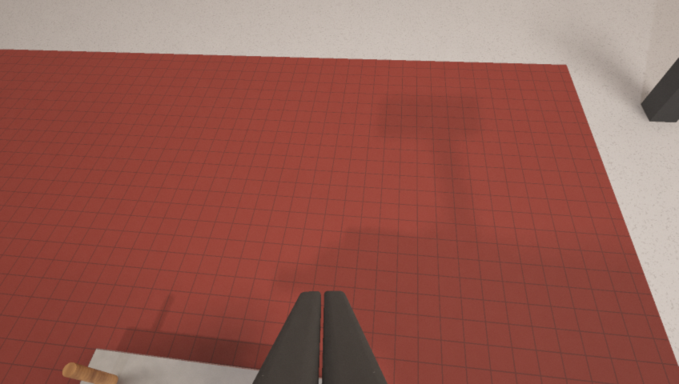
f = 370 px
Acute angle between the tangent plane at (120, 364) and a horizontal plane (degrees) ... 0
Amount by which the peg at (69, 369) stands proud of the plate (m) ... 0.027
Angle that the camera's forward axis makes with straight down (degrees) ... 35
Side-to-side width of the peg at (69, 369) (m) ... 0.005
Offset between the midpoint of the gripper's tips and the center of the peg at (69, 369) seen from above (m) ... 0.092
